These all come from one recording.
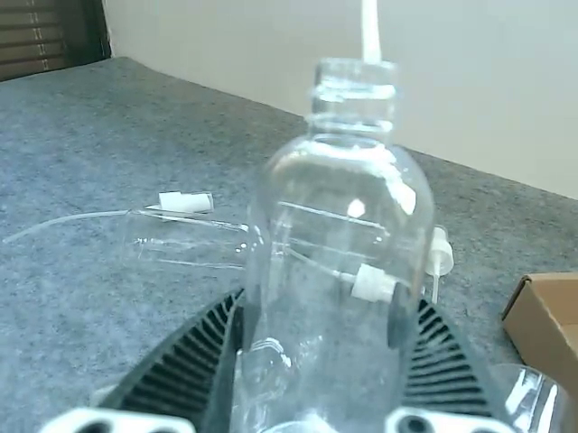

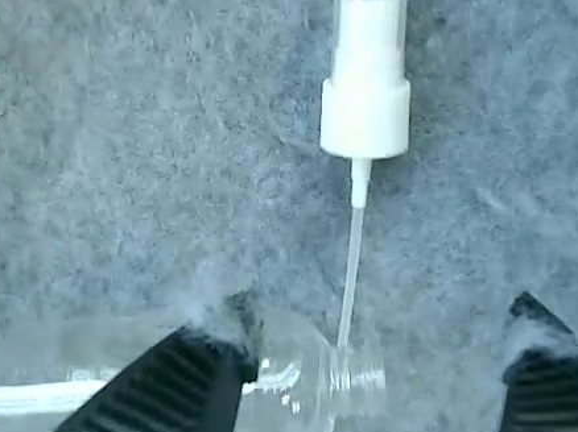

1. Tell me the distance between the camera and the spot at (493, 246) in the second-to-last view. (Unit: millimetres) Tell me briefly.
Roughly 331 mm.
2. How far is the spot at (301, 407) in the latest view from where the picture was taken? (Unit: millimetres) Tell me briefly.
Its depth is about 195 mm.
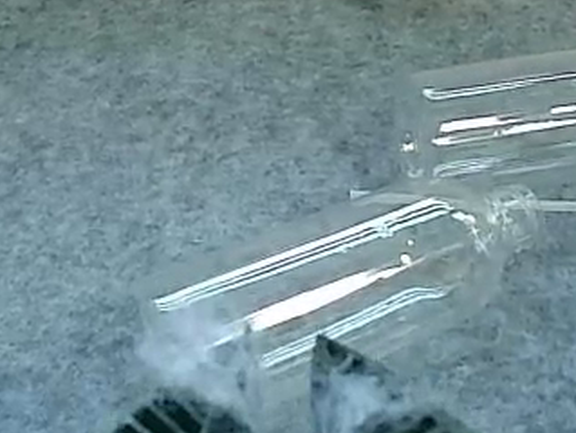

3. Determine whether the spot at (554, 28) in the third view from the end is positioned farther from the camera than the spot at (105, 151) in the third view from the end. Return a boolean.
false
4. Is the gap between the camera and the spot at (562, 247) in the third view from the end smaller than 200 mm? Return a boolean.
false
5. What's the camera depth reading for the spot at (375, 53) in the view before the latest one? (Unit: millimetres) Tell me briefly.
I'd say 142 mm.
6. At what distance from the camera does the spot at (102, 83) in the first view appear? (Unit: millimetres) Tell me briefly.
It's 591 mm away.
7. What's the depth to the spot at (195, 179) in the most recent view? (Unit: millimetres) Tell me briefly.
Approximately 277 mm.
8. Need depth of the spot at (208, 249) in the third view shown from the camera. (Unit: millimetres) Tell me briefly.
Close to 255 mm.
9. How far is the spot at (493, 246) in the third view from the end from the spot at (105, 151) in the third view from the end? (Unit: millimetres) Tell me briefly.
Roughly 384 mm in a straight line.
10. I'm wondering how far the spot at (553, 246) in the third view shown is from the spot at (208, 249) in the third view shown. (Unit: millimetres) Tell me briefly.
It comes to 106 mm.
